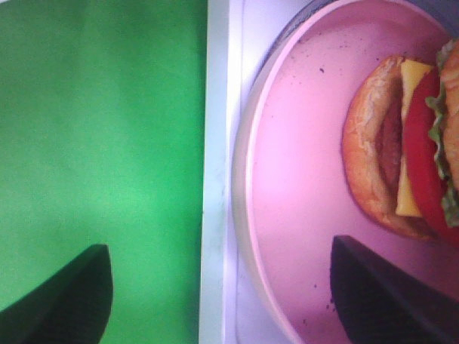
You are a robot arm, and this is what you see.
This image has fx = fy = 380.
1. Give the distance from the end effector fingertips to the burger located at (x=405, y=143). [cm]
13.6 centimeters
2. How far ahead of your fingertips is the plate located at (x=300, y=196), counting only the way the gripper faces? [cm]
9.7 centimeters
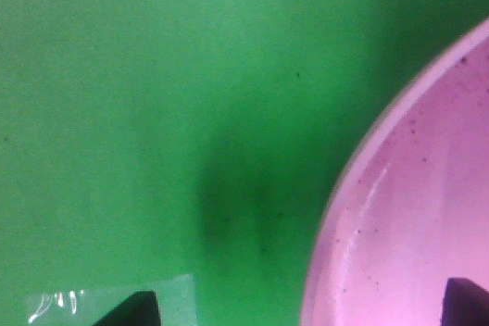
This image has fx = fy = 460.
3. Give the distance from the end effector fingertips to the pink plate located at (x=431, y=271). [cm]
5.3 centimeters
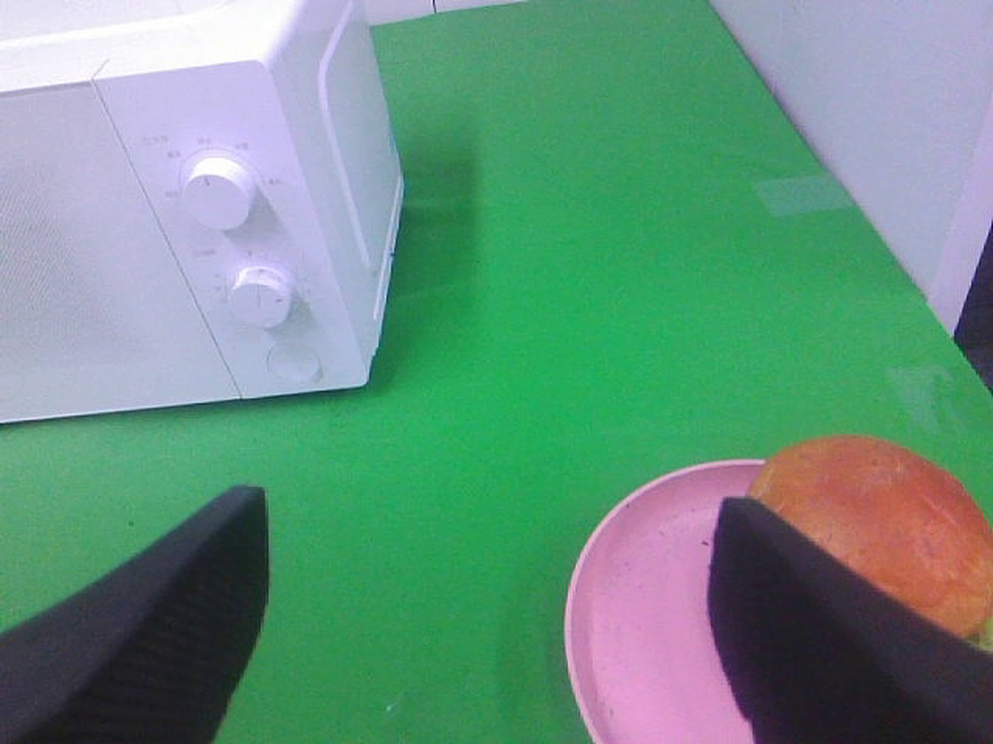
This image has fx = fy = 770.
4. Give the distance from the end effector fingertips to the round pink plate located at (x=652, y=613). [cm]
30.5 centimeters
